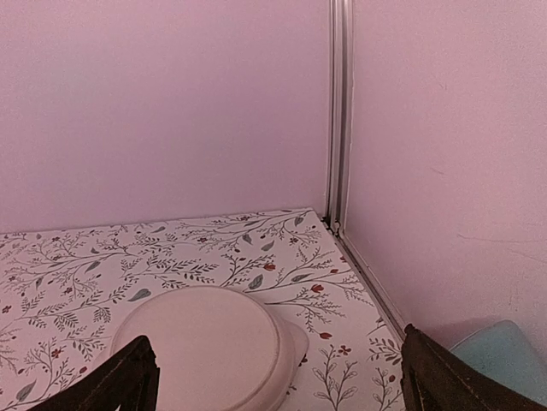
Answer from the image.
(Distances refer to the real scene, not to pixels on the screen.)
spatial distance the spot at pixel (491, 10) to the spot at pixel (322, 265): 349 millimetres
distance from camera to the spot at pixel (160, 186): 485 millimetres
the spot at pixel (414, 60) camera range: 271 millimetres
